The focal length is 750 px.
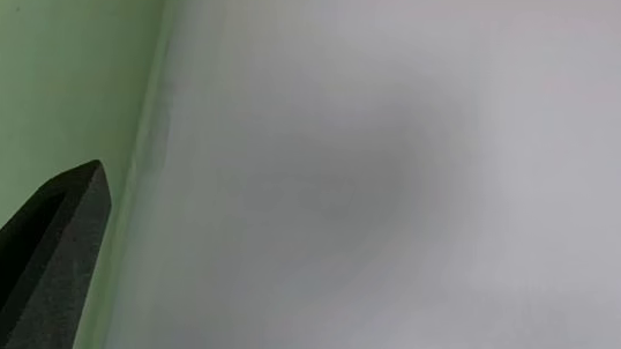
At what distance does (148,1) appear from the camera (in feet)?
0.863

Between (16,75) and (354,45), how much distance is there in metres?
0.116

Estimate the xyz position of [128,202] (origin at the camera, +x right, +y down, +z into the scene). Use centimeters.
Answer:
(-6.0, 1.0, 25.0)

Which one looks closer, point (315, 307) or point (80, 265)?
point (80, 265)

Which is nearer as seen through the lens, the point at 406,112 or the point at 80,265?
the point at 80,265

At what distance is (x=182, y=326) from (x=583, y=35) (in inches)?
6.69

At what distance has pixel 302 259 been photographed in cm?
24.9

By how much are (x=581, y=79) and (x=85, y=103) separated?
0.558 ft

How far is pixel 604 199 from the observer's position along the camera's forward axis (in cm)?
25.2

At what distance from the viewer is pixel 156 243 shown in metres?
0.251

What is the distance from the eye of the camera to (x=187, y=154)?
25.6cm

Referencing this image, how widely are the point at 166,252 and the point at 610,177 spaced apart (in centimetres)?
15.2

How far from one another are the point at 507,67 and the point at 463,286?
7.7 cm

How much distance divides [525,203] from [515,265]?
0.069 feet

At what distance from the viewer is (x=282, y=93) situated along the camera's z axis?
0.850 ft

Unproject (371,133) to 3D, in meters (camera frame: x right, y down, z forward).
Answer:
(0.021, -0.014, 0.256)

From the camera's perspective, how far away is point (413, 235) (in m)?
0.250

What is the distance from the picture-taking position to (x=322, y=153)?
0.838ft

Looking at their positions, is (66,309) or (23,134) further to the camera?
(23,134)

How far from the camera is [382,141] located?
256mm

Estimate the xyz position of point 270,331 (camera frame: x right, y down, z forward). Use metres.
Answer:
(-0.013, 0.052, 0.245)
